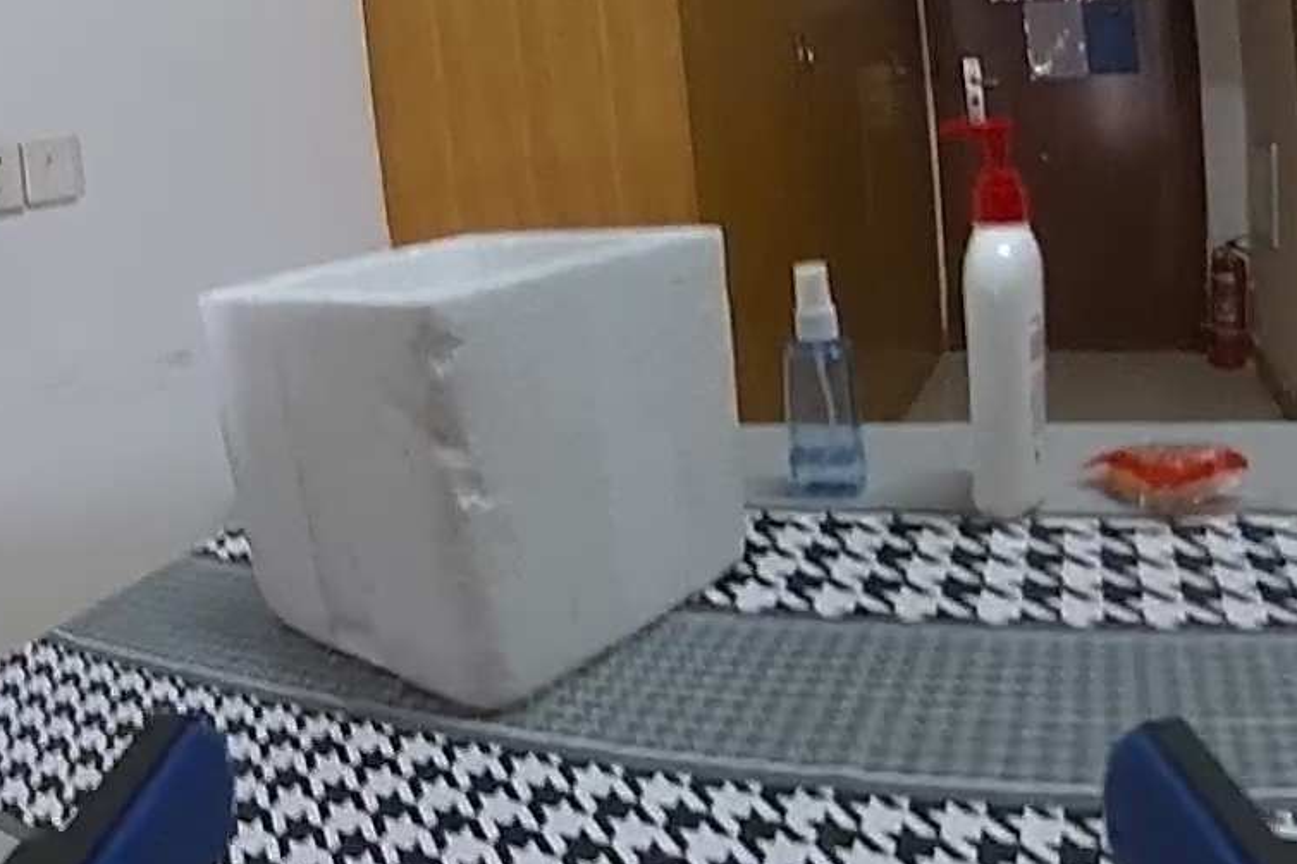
depth from camera, the small blue spray bottle vs the white foam box seen at x=477, y=439: farther
Since the white foam box seen at x=477, y=439 won't move, the small blue spray bottle must go to the left in the image to meet it.
